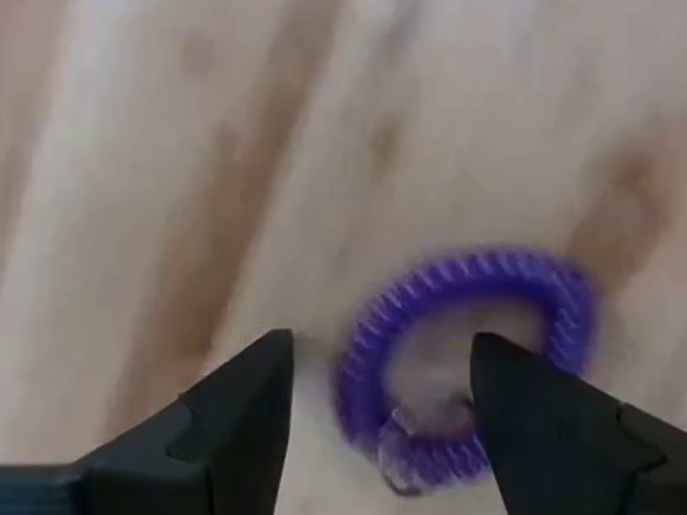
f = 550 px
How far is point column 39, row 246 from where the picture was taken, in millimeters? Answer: 101 mm
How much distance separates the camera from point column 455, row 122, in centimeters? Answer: 10.0 cm
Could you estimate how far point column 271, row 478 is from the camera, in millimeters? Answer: 86 mm
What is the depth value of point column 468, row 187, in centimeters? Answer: 10.2 cm
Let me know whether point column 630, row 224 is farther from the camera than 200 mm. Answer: no
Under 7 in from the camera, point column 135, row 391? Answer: yes
